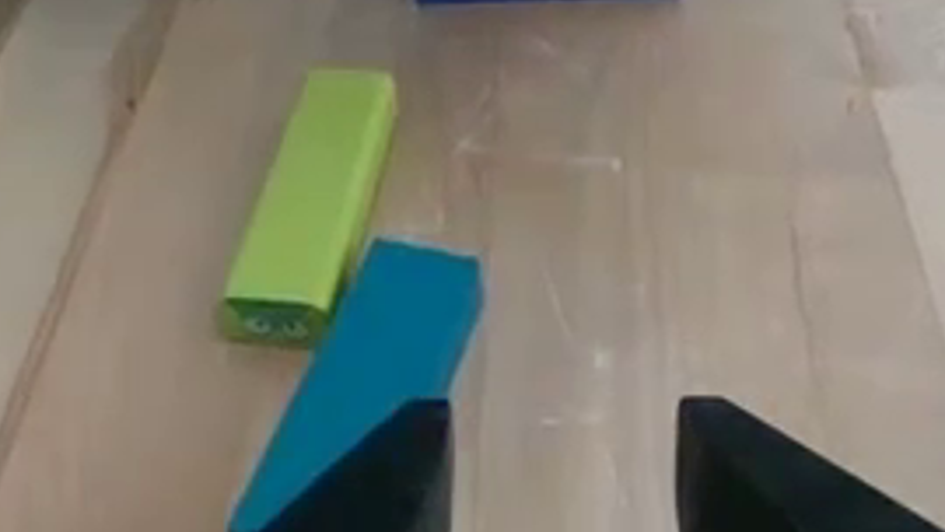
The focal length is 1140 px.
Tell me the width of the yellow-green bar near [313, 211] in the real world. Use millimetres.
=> 26 mm.
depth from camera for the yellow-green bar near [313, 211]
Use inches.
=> 9.8 in.
